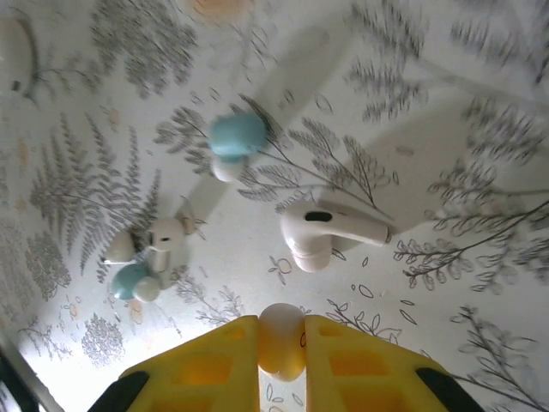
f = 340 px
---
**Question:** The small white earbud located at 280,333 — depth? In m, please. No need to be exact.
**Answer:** Approximately 0.09 meters

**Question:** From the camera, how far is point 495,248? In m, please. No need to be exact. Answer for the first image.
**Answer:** Approximately 0.08 meters

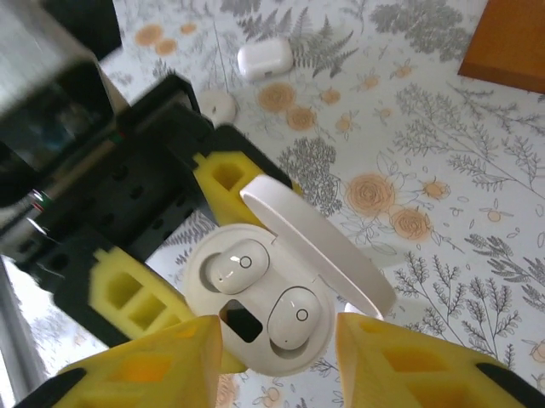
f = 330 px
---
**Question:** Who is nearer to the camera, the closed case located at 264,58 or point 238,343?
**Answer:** Point 238,343

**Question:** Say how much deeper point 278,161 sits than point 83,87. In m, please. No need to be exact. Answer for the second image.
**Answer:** Approximately 0.24 meters

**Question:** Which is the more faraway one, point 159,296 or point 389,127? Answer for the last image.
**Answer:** Point 389,127

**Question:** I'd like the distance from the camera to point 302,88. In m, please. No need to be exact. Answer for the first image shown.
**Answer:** Approximately 0.11 meters

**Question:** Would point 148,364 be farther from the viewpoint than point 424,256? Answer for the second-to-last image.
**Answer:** No

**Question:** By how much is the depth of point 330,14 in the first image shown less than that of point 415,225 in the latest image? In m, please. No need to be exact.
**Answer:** 0.17 meters

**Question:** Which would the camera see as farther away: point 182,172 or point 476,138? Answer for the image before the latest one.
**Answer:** Point 182,172

